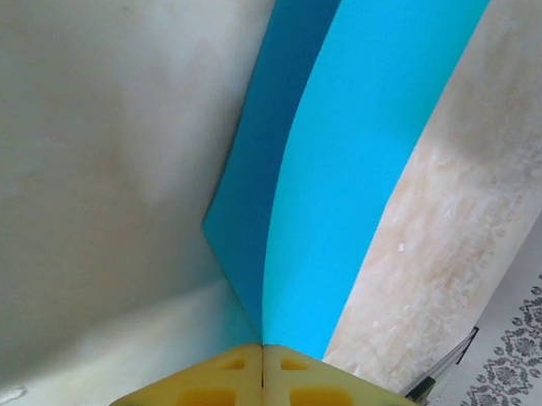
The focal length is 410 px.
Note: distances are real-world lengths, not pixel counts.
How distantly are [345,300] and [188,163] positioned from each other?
0.116 meters

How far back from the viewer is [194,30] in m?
0.074

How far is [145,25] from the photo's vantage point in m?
0.067

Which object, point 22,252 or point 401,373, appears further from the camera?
point 401,373

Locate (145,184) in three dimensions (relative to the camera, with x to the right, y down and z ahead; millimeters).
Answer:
(-25, -4, 80)

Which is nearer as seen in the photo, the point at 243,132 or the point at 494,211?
the point at 243,132

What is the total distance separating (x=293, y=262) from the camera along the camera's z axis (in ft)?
0.423

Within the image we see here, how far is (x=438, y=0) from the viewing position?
0.416 ft

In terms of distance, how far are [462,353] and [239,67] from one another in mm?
748

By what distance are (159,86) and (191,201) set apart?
2.7 centimetres

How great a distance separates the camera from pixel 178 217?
0.091m

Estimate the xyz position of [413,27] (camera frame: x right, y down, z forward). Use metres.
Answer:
(0.042, -0.052, 0.122)

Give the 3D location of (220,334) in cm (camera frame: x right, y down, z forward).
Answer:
(-1.6, 4.1, 12.3)

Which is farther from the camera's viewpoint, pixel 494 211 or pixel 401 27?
pixel 494 211

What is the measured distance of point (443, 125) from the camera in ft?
0.585

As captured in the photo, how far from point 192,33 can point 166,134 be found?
0.019 meters

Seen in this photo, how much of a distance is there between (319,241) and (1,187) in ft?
0.317

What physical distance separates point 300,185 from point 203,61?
0.047 m

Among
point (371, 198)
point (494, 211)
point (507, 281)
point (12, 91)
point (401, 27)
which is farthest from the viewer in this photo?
point (507, 281)

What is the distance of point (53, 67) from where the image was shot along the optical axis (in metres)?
0.060

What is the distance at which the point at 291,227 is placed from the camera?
0.119m

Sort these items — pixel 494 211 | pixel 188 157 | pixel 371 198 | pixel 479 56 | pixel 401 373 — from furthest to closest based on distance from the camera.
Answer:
pixel 401 373
pixel 494 211
pixel 479 56
pixel 371 198
pixel 188 157

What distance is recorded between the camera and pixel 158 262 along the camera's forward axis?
0.302ft
